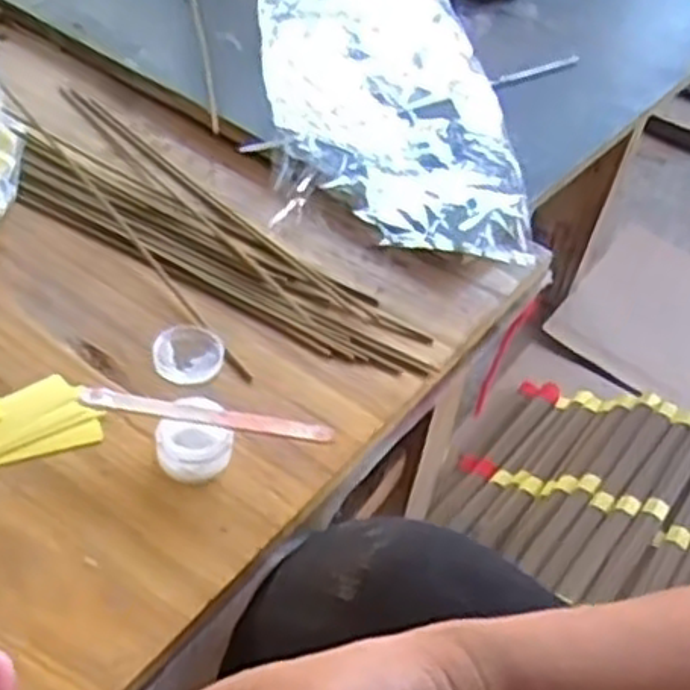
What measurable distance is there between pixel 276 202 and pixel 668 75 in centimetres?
36.7

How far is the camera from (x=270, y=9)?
2.488 feet

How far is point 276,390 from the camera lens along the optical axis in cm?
51.6

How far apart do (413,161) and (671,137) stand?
3.464ft

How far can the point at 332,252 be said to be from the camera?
0.601m

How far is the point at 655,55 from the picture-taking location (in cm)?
80.6

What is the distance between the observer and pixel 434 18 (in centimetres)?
77.9

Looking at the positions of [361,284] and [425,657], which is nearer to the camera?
[425,657]

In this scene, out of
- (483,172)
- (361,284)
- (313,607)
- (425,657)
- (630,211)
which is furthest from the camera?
(630,211)

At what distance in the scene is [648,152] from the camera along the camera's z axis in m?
1.527

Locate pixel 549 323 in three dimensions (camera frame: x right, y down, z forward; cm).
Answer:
(25.7, -2.7, 120.7)

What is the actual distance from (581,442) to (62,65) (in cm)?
62.6

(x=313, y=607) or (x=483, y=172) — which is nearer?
(x=313, y=607)

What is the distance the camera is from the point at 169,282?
1.845ft

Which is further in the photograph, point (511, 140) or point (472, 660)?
point (511, 140)

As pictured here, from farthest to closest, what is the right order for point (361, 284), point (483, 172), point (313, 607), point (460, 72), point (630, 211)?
point (630, 211) > point (460, 72) > point (483, 172) > point (361, 284) > point (313, 607)

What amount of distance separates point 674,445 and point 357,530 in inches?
24.05

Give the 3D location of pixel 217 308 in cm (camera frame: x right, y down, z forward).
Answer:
(-7.3, -2.1, 55.2)

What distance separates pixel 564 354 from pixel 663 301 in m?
0.198

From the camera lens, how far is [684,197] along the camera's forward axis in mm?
1496

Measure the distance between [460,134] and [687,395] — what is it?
0.639 m

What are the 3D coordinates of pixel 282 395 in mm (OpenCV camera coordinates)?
(-33, 27, 515)

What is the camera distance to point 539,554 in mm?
882
